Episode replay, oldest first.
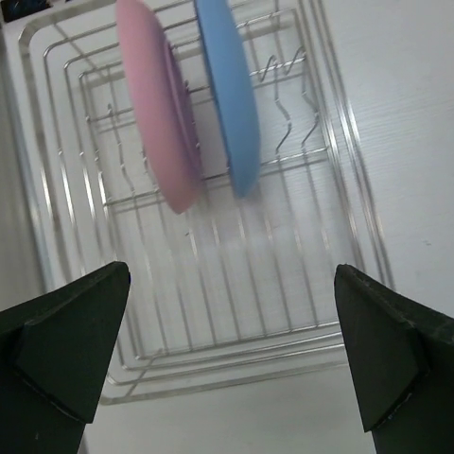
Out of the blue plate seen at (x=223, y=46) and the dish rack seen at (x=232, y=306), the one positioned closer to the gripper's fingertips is the blue plate.
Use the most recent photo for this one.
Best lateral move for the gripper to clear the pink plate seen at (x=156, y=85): right.
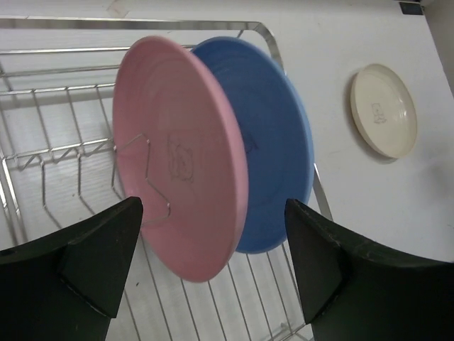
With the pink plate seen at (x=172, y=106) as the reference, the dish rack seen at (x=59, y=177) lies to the left in the picture.
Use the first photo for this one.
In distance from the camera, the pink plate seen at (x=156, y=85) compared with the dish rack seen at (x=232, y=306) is closer.
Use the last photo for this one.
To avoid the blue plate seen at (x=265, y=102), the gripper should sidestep left.
